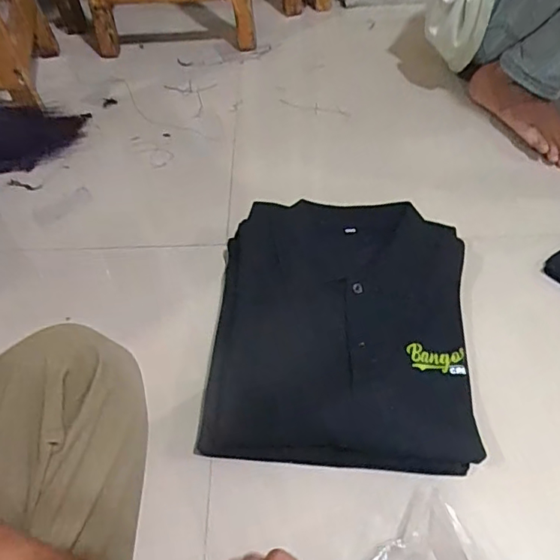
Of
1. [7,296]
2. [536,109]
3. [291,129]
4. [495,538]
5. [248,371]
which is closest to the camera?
[495,538]

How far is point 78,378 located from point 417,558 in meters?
0.33

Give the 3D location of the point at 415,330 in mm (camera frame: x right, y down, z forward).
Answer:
(155, 58, 619)

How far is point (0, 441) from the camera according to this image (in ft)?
1.28

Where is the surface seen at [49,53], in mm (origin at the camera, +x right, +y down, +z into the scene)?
(-484, -476, 1137)

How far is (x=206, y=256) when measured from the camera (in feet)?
2.51

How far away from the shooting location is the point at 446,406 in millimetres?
584

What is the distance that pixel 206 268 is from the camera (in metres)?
0.76

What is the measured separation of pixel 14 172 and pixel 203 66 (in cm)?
43.4

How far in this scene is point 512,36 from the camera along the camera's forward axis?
86.9 cm

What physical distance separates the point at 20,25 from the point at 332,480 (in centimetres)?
102.0

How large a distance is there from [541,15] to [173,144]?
61.7 cm

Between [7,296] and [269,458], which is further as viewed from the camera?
[7,296]

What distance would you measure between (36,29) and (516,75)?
915 millimetres

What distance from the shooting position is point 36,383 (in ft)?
1.33

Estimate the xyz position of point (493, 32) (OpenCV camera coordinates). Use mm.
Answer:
(349, -404, 883)

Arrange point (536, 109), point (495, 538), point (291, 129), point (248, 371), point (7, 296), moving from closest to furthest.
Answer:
point (495, 538) < point (248, 371) < point (7, 296) < point (536, 109) < point (291, 129)

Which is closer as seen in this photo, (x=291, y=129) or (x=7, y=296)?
(x=7, y=296)

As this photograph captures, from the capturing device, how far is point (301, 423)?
57.8cm

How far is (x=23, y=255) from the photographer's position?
0.79 m

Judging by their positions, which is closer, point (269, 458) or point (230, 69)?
point (269, 458)

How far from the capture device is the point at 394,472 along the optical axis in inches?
22.38

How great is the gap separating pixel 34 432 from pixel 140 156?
60.8 cm
